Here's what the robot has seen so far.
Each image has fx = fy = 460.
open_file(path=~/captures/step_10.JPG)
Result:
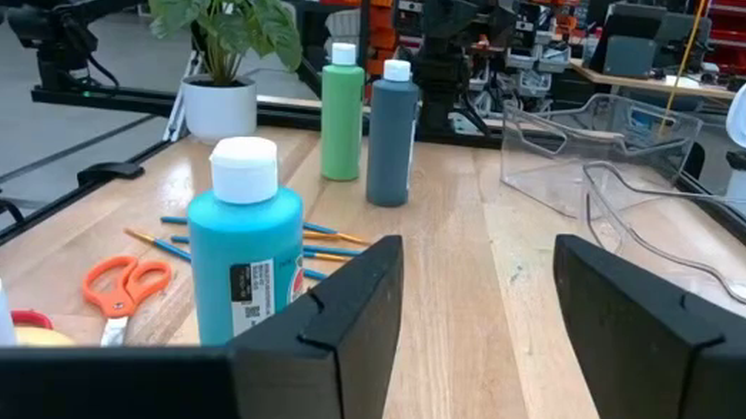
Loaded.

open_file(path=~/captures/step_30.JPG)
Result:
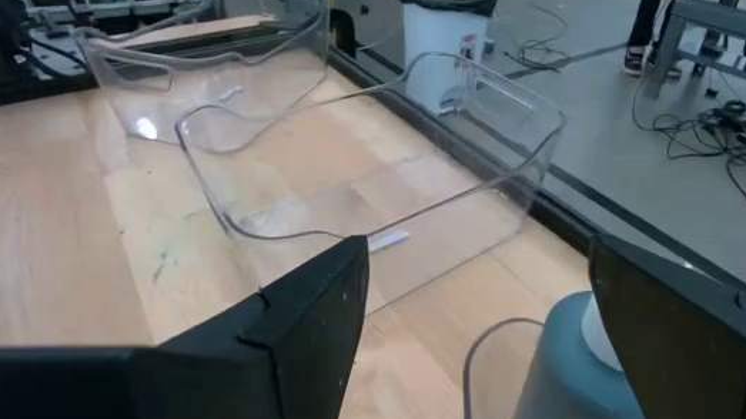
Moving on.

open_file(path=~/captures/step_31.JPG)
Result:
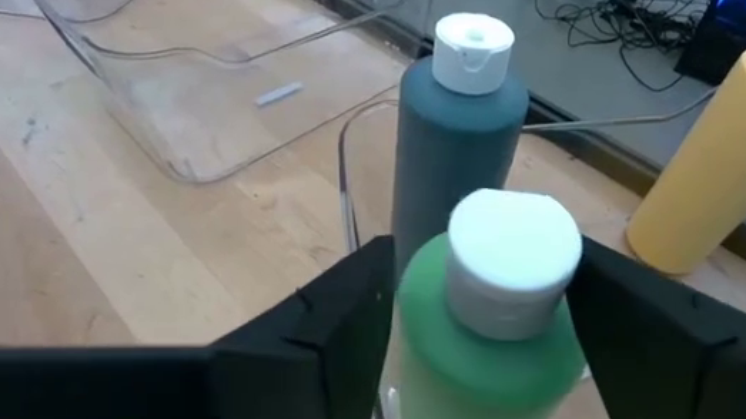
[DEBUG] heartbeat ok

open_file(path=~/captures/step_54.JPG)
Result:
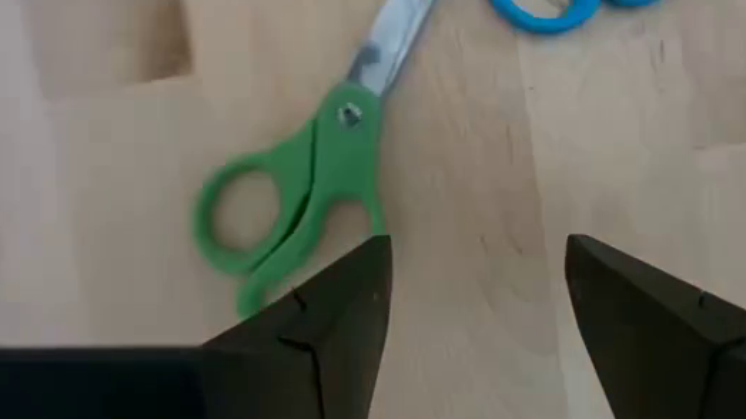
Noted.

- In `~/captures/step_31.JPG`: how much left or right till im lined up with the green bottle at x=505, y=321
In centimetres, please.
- right by 0.4 centimeters
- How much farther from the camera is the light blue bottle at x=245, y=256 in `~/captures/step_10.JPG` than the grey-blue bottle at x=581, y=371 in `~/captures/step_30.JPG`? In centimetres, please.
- 5.1 centimeters
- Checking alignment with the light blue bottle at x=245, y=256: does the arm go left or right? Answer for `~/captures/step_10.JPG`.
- left
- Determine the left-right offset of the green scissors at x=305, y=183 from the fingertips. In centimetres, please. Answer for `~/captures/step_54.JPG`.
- left by 4.7 centimeters
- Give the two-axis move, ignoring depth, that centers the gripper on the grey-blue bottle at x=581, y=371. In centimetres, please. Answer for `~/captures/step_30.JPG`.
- right by 3.6 centimeters, down by 5.3 centimeters
